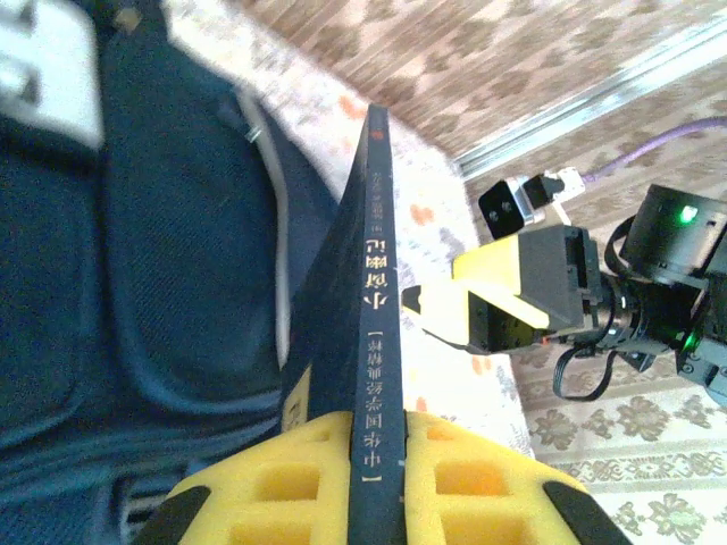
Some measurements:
Relative to the camera, the surface at column 172, row 169 is deeper than the surface at column 384, row 135 by 93 millimeters.
The surface at column 160, row 370 appears at a camera distance of 216 millimeters.
The image puts the surface at column 518, row 150 at a depth of 871 millimeters.
From the lens, the surface at column 491, row 178 is about 913 millimeters away.
In this image, the depth of the surface at column 236, row 179 is roughly 295 millimeters.
The distance from the camera to the surface at column 327, row 130 is 544 millimeters.
